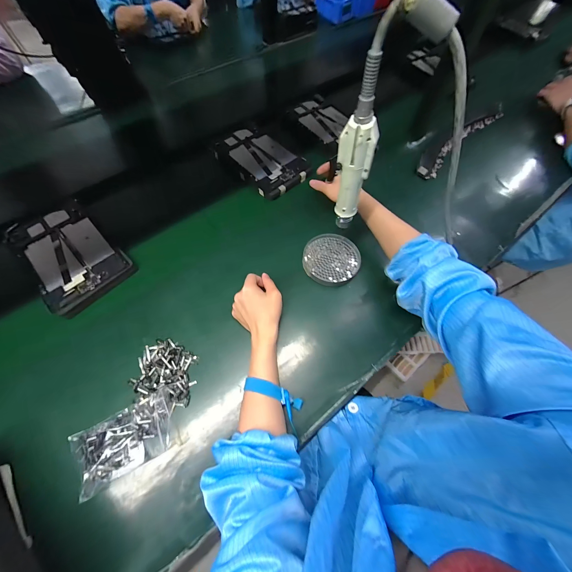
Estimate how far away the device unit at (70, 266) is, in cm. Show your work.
Endpoints: (16, 223), (80, 311)
True size ≈ 22.7 cm
Size in pixels = √((80 − 16)² + (311 − 223)²) = 109 px
Focal length ≈ 240 px
Distance from the camera = focal length × true size ÷ size in pixels = 240 × 22.7 ÷ 109 = 50.0 cm
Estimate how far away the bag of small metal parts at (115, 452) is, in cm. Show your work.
Endpoints: (73, 458), (174, 405)
True size ≈ 16.9 cm
Size in pixels = √((174 − 73)² + (458 − 405)²) = 114 px
Distance from the camera = focal length × true size ÷ size in pixels = 240 × 16.9 ÷ 114 = 35.6 cm
